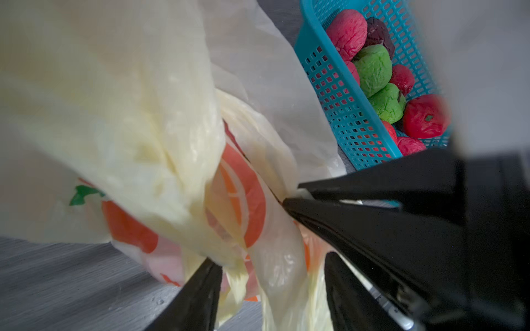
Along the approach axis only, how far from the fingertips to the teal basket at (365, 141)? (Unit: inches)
6.9 in
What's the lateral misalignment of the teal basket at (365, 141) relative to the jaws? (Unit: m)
0.133 m to the right
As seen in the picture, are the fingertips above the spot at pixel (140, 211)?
no
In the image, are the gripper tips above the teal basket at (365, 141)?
no
